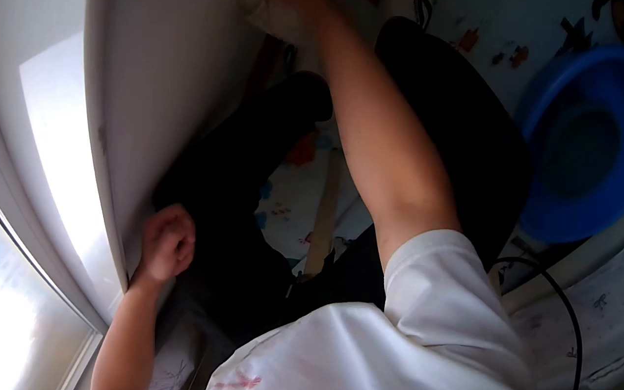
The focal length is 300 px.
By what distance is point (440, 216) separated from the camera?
0.774ft

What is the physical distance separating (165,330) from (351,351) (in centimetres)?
116.3

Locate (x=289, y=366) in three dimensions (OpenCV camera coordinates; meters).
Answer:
(-0.012, 0.134, 0.206)

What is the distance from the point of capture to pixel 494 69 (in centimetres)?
57.0

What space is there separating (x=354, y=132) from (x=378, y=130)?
27 mm

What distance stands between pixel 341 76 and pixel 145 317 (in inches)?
14.28

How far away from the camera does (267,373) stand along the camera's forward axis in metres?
0.21

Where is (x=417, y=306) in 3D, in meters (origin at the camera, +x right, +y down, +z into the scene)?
(0.074, 0.075, 0.187)

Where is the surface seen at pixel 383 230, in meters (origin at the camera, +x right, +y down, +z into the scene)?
(0.066, 0.032, 0.270)

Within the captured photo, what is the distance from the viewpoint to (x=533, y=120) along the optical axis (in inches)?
18.34

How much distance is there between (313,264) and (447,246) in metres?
0.41

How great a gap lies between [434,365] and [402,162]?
16.4 cm

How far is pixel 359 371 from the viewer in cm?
17.6

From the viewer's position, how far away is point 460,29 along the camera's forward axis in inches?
20.99

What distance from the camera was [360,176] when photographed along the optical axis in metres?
0.29

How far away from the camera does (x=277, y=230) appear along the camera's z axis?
112.1 cm

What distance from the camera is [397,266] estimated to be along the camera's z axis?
0.722ft
